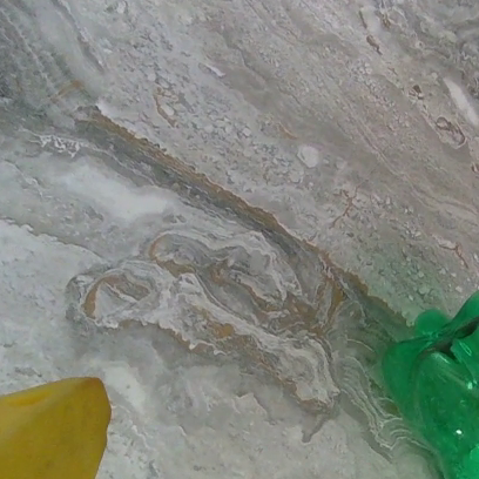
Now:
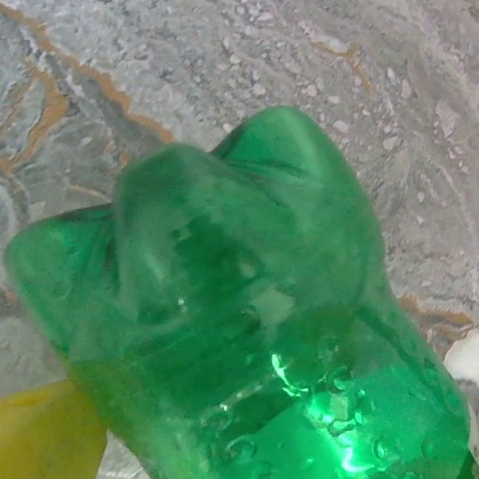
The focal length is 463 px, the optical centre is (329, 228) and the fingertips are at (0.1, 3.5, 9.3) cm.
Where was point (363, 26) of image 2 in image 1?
[459, 232]
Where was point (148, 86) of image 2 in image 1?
[374, 279]
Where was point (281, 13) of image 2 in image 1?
[424, 231]
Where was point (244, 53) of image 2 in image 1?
[412, 255]
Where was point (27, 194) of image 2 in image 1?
[330, 346]
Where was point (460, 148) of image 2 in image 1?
out of view
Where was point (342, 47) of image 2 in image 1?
[452, 245]
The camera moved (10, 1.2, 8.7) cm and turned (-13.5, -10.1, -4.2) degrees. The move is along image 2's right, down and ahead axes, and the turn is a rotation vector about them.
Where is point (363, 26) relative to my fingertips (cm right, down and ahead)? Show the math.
In image 1: (459, 232)
Lens distortion: small
Corrected for the turn = (459, 232) rotated by (13.5, 10.1, 4.2) degrees = (561, 131)
Disparity in x = 561 - 363 = 198 px
Pixels from centre = 561 - 329 = 232 px
Depth = (focal length * move right - pixels from centre * move ahead) / disparity = (463 * 10 - 232 * 8.7) / 198 = (4630 - 2018.4) / 198 = 2611.6 / 198 = 13.2 cm
Right of the camera = (x - centre x) * depth / focal length = (363 - 329) * 13.2 / 463 = 1.0 cm
Down from the camera = (y - centre y) * depth / focal length = (26 - 228) * 13.2 / 463 = -5.8 cm
From the fingertips = (right, down, depth) - fingertips = (1.0, -5.8, 13.2) - (0.1, 3.5, 9.3) = (0.9, -9.3, 3.9) cm
Between the fingers? no
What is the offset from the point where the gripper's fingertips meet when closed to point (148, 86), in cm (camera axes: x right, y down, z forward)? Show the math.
In image 1: (374, 279)
Lens distortion: small
Corrected for the turn = (374, 279) rotated by (13.5, 10.1, 4.2) degrees = (459, 175)
Disparity in x = 459 - 148 = 311 px
Pixels from centre = 459 - 329 = 130 px
Depth = (focal length * move right - pixels from centre * move ahead) / disparity = (463 * 10 - 130 * 8.7) / 311 = (4630 - 1131) / 311 = 3499 / 311 = 11.3 cm
Right of the camera = (x - centre x) * depth / focal length = (148 - 329) * 11.3 / 463 = -4.4 cm
Down from the camera = (y - centre y) * depth / focal length = (86 - 228) * 11.3 / 463 = -3.5 cm
From the fingertips = (right, down, depth) - fingertips = (-4.4, -3.5, 11.3) - (0.1, 3.5, 9.3) = (-4.5, -7.0, 2.0) cm
Between the fingers? no
